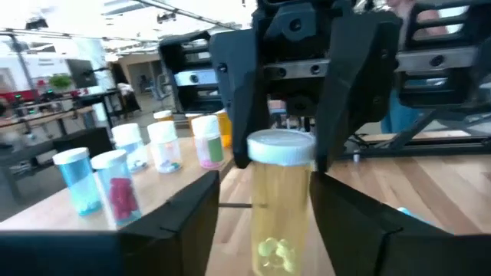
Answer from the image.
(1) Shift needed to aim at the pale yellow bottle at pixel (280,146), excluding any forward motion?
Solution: right: 0.2 cm and up: 2.2 cm
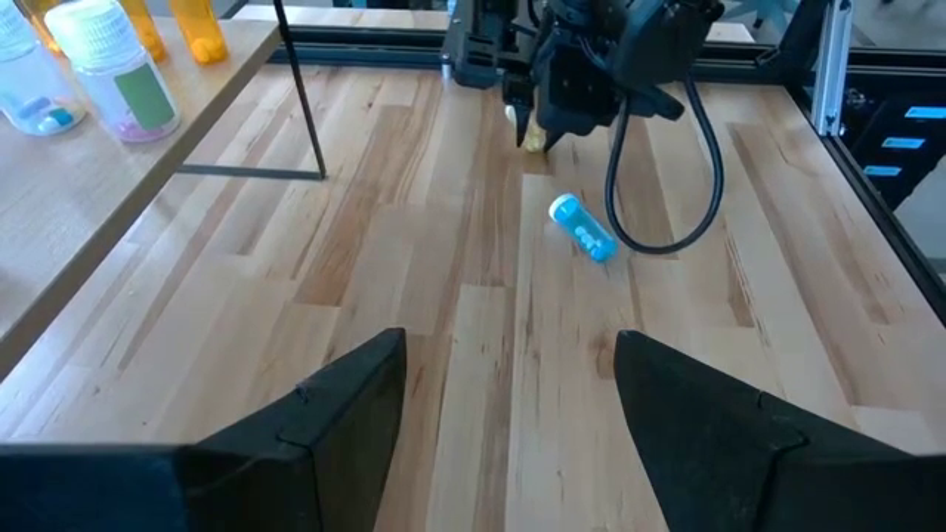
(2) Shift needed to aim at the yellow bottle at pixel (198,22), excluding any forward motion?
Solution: left: 18.5 cm and up: 10.0 cm
